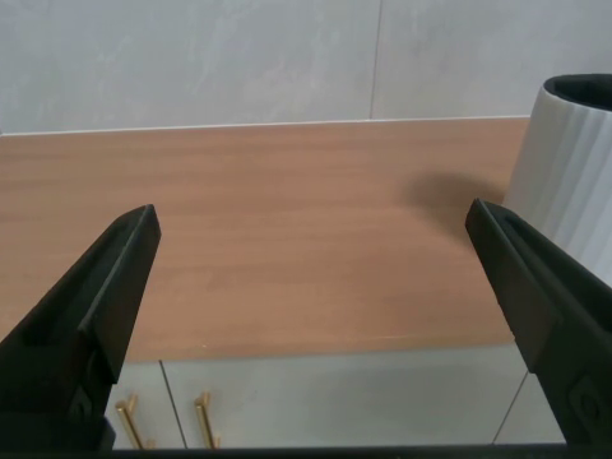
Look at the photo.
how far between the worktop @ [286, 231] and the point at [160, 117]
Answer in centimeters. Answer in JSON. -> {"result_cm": 46.6}
